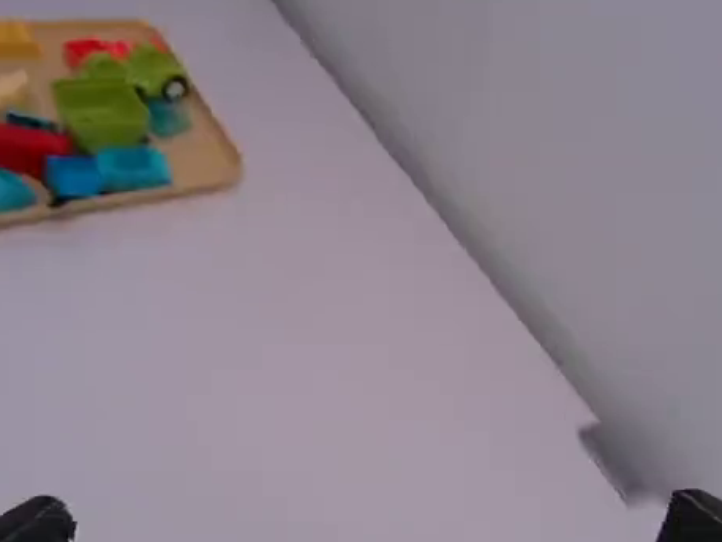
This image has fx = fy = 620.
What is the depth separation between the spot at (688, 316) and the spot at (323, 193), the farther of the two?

0.148 m.

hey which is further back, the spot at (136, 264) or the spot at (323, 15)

The spot at (323, 15).

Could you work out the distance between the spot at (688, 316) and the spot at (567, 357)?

0.121 m.

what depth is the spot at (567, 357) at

0.540 m.

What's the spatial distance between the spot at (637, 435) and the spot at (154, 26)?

0.632 m.

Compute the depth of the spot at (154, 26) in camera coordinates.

0.686 m.

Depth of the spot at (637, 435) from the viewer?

0.493 m.

